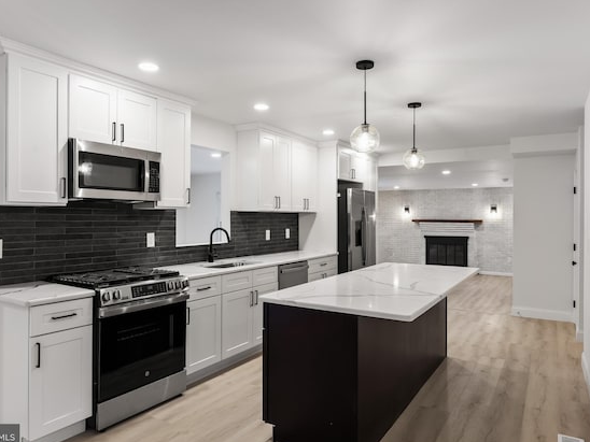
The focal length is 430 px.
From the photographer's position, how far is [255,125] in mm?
4747

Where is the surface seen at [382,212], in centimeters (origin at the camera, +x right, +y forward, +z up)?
(245, 1198, 24)

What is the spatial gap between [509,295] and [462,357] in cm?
420

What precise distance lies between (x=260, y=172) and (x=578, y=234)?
3.73 meters

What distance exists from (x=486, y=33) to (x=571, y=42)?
0.57 m

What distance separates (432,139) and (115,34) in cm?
430

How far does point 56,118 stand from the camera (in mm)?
2795

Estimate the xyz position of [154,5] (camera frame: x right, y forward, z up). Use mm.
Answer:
(-708, 2144, 1085)

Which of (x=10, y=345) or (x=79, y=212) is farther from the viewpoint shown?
(x=79, y=212)

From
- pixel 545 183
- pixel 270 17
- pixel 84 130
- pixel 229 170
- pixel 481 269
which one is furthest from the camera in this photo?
pixel 481 269

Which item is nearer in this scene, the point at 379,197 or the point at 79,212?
the point at 79,212

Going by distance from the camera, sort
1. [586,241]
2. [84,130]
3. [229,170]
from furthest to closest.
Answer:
1. [229,170]
2. [586,241]
3. [84,130]

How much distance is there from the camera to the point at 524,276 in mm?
5853

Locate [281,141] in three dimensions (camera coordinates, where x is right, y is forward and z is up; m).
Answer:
(-0.16, 5.15, 0.96)

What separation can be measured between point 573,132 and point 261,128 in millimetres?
3814

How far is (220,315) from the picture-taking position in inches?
147

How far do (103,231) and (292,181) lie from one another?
98.6 inches

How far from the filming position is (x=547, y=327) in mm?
5352

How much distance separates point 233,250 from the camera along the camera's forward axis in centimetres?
486

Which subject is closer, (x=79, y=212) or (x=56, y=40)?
(x=56, y=40)

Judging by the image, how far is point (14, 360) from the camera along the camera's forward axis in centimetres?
248

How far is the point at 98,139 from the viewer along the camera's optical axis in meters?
3.05

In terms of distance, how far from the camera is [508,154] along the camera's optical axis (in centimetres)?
608
